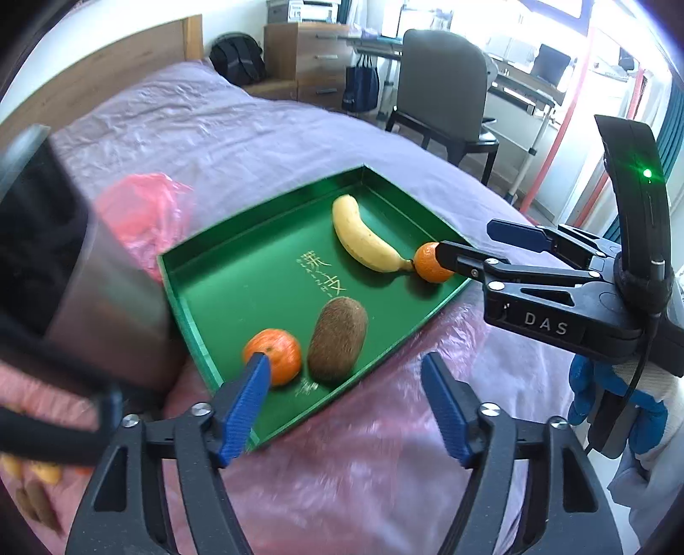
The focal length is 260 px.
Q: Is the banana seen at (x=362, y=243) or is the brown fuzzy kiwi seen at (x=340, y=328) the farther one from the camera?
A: The banana, by depth.
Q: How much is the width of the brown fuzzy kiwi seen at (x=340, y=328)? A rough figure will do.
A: 4 cm
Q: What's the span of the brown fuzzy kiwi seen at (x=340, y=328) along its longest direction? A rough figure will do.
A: Best guess, 7 cm.
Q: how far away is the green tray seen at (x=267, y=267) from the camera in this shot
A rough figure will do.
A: It's roughly 27 cm from the lens.
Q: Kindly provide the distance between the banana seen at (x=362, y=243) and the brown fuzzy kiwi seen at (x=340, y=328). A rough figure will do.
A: Estimated: 10 cm.
